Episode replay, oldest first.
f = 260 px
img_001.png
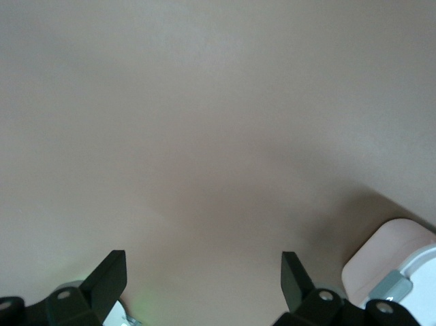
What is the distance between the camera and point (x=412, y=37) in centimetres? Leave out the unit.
43.2
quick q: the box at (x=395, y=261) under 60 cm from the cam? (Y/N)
Y
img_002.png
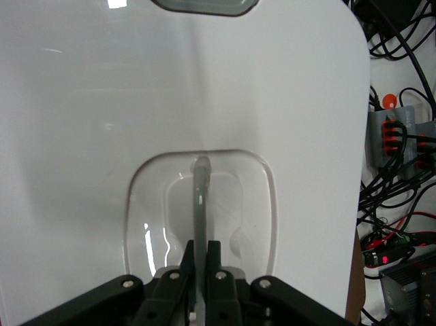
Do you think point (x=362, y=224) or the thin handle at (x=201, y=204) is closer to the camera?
thin handle at (x=201, y=204)
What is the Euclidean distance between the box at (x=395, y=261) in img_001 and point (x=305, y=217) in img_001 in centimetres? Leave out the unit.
16.9
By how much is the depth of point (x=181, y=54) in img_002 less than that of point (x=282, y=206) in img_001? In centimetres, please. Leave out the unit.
39.4
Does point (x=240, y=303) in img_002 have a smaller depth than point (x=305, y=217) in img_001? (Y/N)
Y
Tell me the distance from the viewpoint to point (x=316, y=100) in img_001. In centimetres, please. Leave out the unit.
47.5
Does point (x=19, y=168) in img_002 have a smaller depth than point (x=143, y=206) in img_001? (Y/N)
Y
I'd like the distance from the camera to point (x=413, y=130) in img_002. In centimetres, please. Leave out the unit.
41.3
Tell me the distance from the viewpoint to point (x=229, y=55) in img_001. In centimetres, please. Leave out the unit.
47.0
